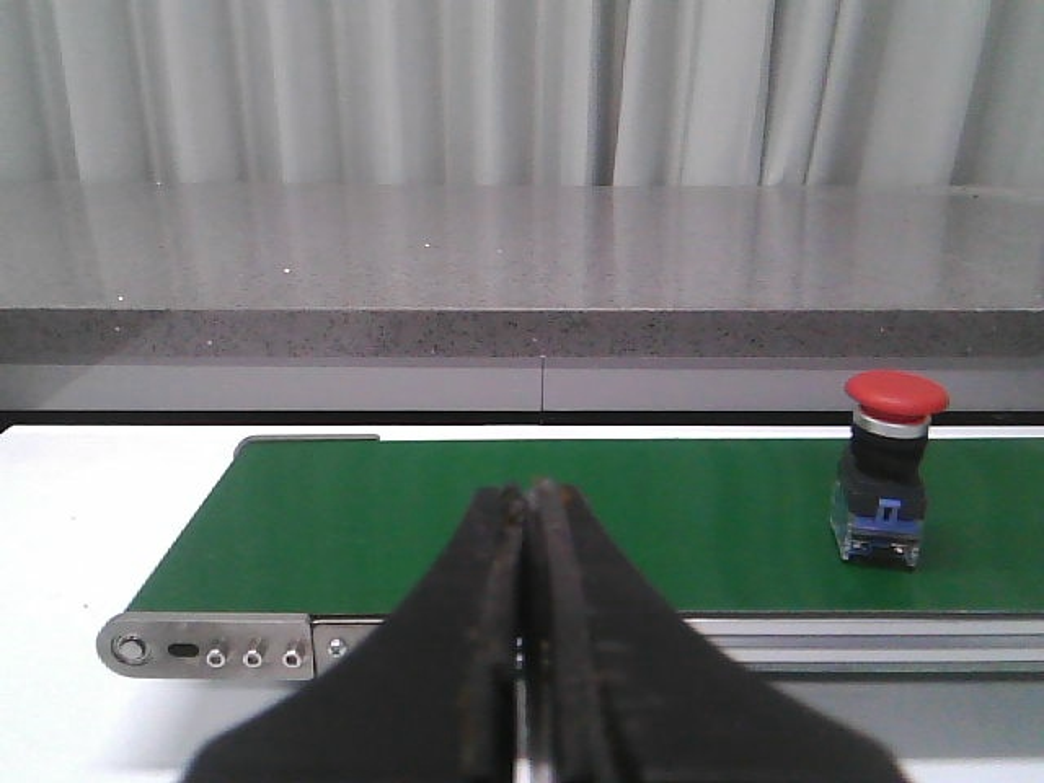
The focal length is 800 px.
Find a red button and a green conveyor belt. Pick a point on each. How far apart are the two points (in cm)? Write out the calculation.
Red button: at (889, 395), depth ≈ 32.8 cm
Green conveyor belt: at (314, 526), depth ≈ 36.8 cm
Gap in the image plane ≈ 25.3 cm
Depth gap = 36.8 − 32.8 = 4.0 cm
Straight-line distance = √(gap in the image plane² + depth gap²) = √(25.3² + 4.0²) = 25.6 cm
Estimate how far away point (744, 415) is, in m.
0.626
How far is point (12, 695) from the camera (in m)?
0.359
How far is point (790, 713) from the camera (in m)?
0.063
